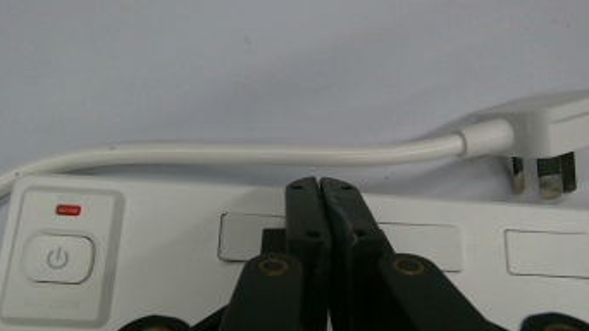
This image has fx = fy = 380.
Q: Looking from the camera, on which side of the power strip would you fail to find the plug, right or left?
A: left
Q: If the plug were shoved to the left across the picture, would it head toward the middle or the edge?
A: the middle
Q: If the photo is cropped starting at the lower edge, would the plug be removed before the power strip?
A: no
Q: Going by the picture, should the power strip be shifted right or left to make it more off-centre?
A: left
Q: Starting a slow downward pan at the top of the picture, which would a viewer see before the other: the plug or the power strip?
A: the plug
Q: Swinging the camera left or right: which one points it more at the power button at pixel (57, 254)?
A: left
